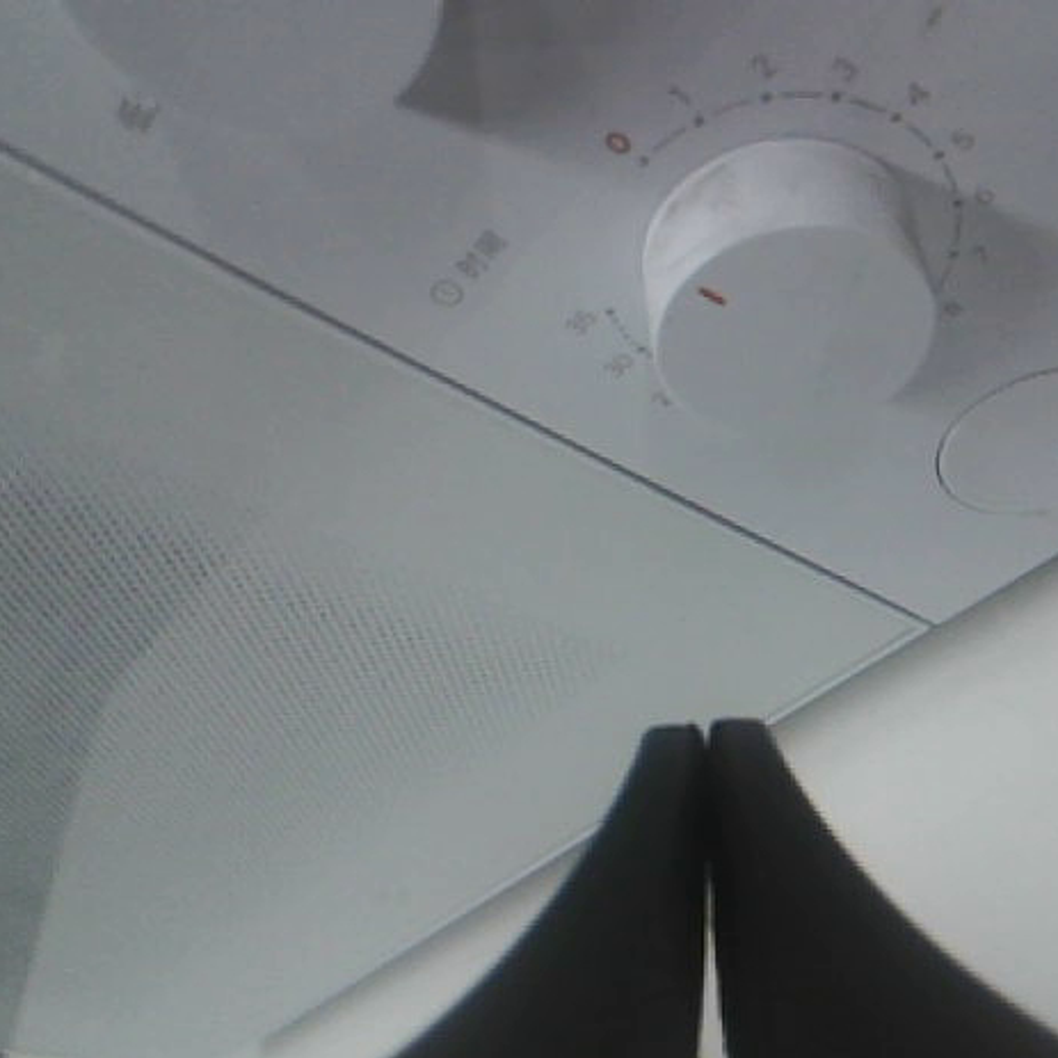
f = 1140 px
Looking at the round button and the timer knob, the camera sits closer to the timer knob.
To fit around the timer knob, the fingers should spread 1.3 in.
